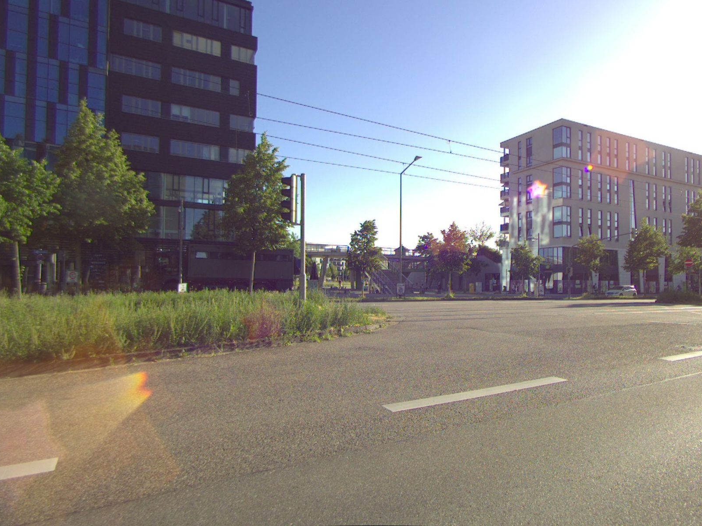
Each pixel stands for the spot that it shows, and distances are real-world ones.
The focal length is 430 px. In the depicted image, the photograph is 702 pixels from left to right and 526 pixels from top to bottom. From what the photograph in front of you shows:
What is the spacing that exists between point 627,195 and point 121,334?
80357 mm

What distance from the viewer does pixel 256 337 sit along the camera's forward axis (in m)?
8.52

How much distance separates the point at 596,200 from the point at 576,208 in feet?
16.3

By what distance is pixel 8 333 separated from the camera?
249 inches

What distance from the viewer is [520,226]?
69578 millimetres

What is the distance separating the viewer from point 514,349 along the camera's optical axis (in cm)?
814

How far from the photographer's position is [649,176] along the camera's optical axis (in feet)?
236

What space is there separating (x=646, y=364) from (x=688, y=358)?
4.66ft

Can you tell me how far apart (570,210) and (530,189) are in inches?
285

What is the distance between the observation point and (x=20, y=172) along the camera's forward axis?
15.0 m

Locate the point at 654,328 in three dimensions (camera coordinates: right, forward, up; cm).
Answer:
(827, 1124, -171)

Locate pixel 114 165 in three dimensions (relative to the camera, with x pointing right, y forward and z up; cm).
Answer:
(-1376, 2625, 548)

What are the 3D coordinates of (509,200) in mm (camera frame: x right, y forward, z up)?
(26959, 72032, 10129)

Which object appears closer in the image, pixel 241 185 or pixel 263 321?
pixel 263 321

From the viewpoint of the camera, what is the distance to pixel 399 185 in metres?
33.7

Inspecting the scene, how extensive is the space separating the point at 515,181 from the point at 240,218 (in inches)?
2202

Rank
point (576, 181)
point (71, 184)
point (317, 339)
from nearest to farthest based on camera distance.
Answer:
1. point (317, 339)
2. point (71, 184)
3. point (576, 181)

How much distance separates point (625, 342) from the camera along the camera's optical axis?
8940 millimetres

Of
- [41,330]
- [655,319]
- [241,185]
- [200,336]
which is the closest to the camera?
[41,330]

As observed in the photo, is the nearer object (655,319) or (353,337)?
(353,337)

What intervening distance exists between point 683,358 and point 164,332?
9.07 metres

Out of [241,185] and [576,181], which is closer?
[241,185]

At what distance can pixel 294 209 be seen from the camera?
33.8 ft
